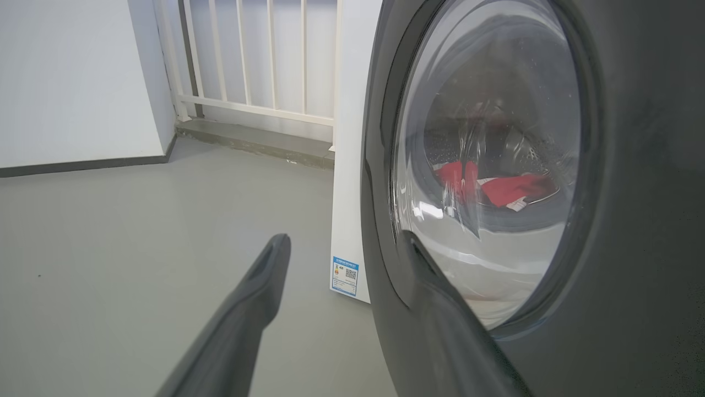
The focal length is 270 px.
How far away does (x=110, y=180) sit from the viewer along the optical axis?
1.151m

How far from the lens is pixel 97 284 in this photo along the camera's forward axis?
2.168 ft

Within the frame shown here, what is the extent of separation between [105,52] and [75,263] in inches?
34.45

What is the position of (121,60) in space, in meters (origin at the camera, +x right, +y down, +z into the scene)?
(-0.964, -0.562, 1.067)

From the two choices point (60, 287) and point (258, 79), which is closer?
point (60, 287)

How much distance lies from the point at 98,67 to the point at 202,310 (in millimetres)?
1158

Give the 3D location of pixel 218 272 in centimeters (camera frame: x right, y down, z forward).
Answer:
(-36.5, 21.5, 72.7)

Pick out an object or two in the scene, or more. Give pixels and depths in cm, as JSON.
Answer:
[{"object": "white railing", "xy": [272, 60], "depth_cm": 120.0}, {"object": "white wall", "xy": [71, 82], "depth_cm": 105.6}]

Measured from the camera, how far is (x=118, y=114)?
1.155 m

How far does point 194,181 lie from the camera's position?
3.891 feet

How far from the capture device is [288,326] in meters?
0.601

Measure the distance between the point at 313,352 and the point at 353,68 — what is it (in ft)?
1.809

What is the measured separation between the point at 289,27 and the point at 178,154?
0.898m

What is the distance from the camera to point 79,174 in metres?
1.188

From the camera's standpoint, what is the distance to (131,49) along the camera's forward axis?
3.473ft

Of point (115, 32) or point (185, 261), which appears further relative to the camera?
point (115, 32)

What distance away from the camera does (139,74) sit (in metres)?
1.107
